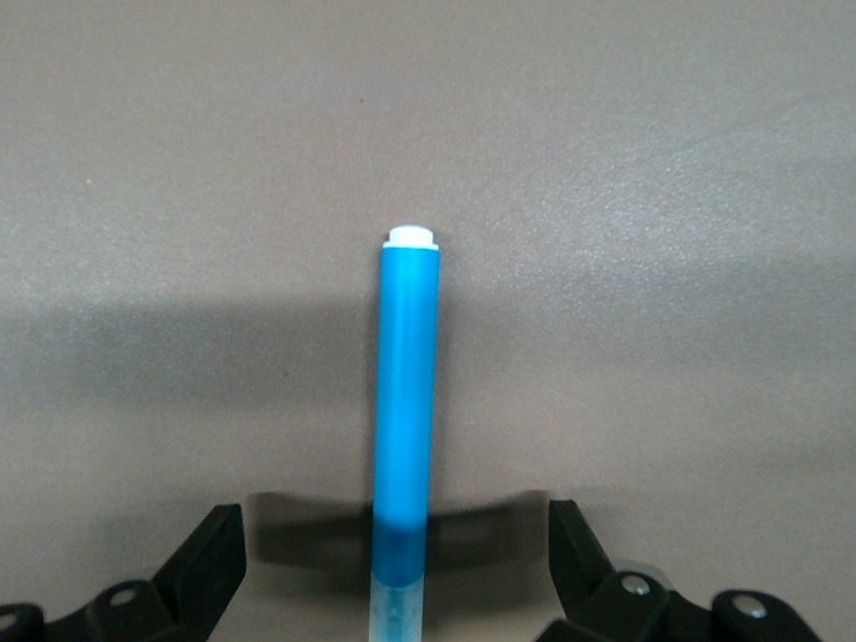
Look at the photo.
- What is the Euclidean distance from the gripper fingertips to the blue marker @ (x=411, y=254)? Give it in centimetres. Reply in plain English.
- From the end effector fingertips to the blue marker @ (x=411, y=254) it is 8.3 centimetres.
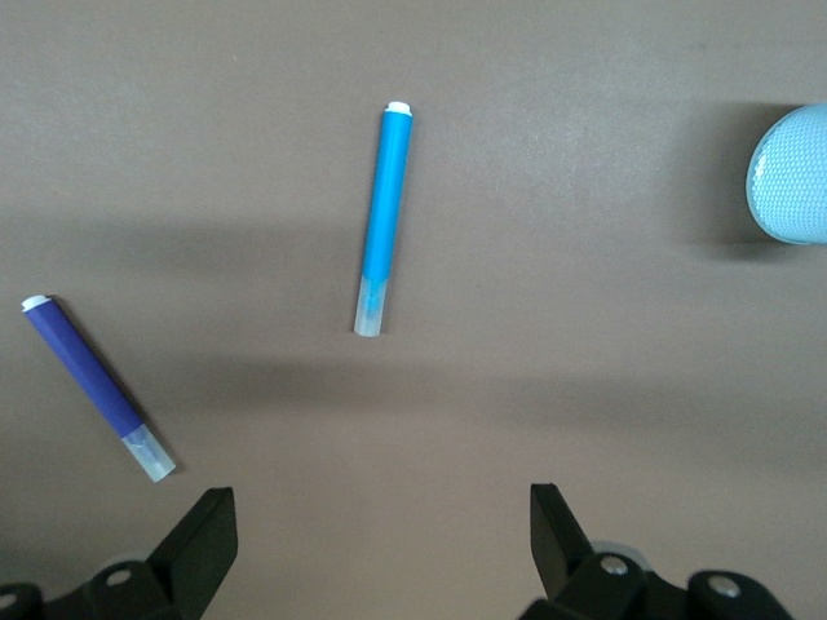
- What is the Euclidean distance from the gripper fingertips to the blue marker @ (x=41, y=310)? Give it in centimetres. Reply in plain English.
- From the end effector fingertips to the blue marker @ (x=41, y=310) it is 24.6 centimetres.
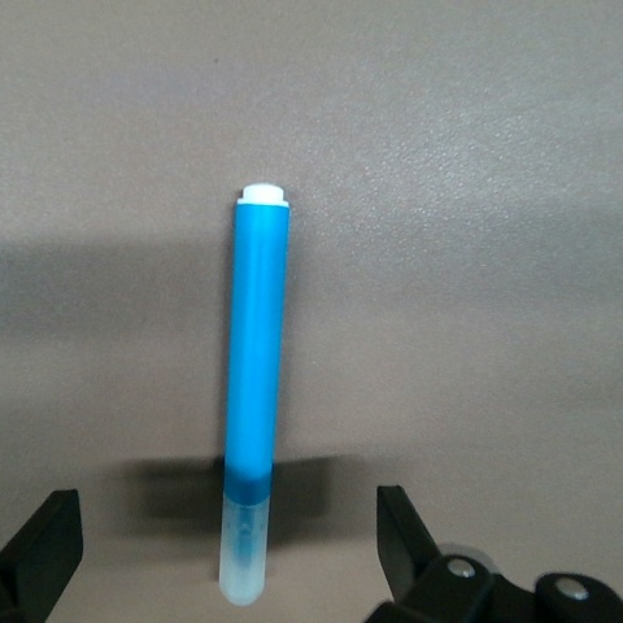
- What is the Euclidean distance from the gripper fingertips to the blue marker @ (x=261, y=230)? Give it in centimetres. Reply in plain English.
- From the end effector fingertips to the blue marker @ (x=261, y=230) it is 8.7 centimetres.
